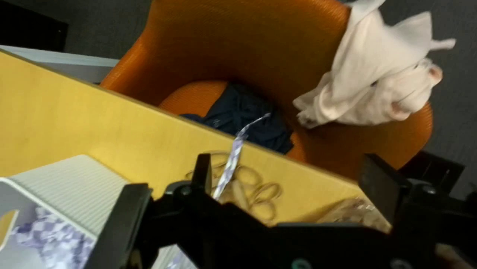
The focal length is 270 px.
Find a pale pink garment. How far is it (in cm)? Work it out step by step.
Location: (372, 74)
Opposite edges: (336, 52), (425, 102)
Size in pixels = sqrt((425 - 336)^2 + (102 - 52)^2) = 102 px
Real size ≈ 13.5 cm
Depth = focal length * real size / size in pixels = 270 * 13.5 / 102 = 35.7 cm
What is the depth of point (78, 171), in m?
0.444
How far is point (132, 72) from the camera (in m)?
0.586
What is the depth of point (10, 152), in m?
0.538
